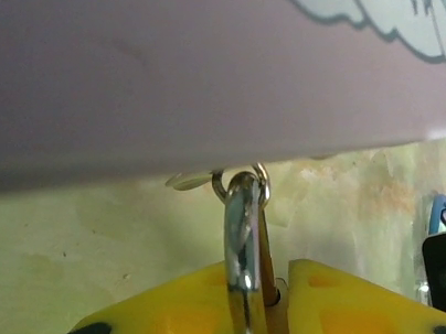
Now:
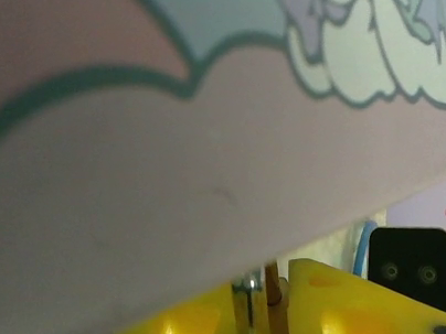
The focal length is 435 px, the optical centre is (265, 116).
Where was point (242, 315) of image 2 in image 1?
on the gripper
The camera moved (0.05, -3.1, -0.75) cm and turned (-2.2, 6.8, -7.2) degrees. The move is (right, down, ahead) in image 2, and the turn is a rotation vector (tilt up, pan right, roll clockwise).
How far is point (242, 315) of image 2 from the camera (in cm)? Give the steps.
Match in image 1: it moves with the camera, so can't triangulate
Estimated depth ≈ 6.6 cm
